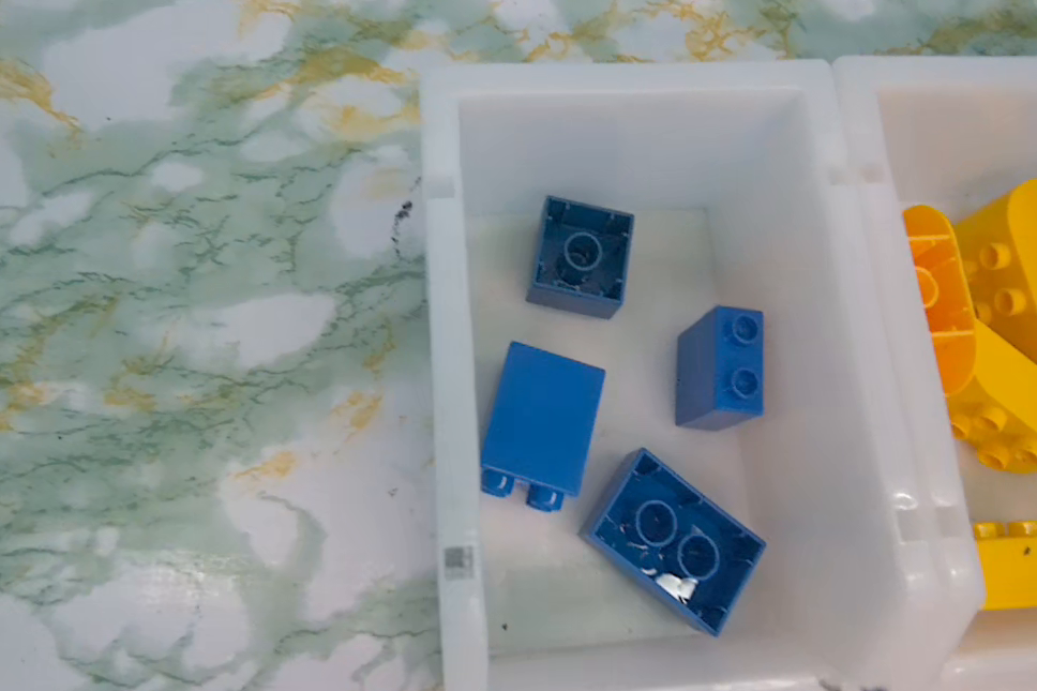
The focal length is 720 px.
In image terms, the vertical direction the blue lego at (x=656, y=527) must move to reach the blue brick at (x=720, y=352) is up.
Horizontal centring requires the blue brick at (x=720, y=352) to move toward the left.
